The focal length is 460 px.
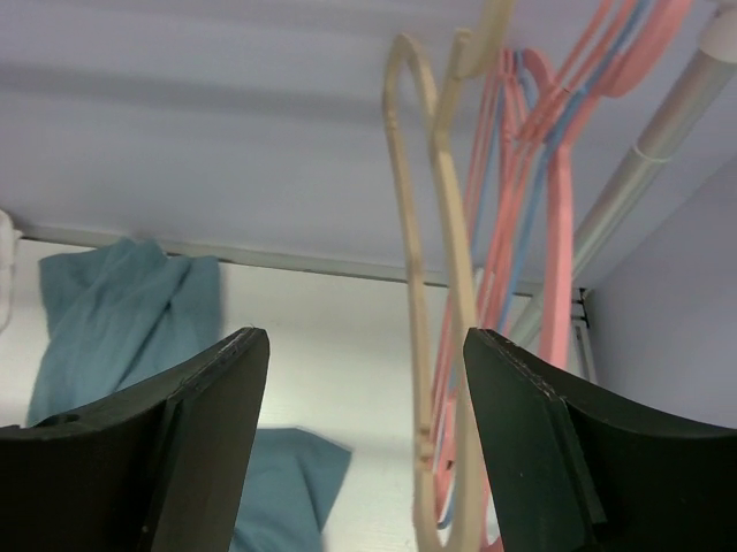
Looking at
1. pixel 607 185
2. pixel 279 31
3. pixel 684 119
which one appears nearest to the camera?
pixel 684 119

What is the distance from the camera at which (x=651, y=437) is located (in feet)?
0.174

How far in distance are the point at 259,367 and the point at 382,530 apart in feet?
1.527

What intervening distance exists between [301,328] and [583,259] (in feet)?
1.343

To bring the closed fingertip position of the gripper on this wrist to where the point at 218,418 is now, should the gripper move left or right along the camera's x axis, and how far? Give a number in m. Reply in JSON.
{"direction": "left", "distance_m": 0.034}

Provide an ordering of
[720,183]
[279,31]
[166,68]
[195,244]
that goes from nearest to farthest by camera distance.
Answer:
[279,31] < [166,68] < [720,183] < [195,244]

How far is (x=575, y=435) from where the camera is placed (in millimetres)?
72

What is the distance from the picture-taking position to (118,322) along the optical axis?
22.95 inches

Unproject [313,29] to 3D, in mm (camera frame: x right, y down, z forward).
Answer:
(-45, -219, 402)

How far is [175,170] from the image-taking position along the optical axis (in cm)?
57.2

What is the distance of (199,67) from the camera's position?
1.457ft

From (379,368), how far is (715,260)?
0.414 metres

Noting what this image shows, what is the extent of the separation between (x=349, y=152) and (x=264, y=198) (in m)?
0.147

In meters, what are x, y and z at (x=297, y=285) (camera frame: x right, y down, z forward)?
(-0.100, 0.017, 0.680)

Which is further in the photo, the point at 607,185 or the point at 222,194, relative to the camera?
the point at 222,194

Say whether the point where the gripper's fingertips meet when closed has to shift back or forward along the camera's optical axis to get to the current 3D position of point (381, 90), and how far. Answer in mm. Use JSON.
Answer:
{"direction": "forward", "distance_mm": 299}

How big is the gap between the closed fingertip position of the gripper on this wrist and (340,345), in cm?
49.5

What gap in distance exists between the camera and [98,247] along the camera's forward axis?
2.205 feet

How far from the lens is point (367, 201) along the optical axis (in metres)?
0.592

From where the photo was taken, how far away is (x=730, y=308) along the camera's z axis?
18.33 inches

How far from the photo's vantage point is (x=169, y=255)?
0.690m

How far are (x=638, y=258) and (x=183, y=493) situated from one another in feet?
2.248

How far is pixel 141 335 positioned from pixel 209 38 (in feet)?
1.209

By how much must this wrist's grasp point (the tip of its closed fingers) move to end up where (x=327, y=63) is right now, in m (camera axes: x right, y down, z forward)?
(-0.035, -0.221, 0.280)

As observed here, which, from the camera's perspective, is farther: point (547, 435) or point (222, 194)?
point (222, 194)

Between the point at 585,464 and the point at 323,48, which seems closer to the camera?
the point at 585,464

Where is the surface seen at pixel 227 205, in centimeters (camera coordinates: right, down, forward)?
(-18.8, -9.5, 62.2)
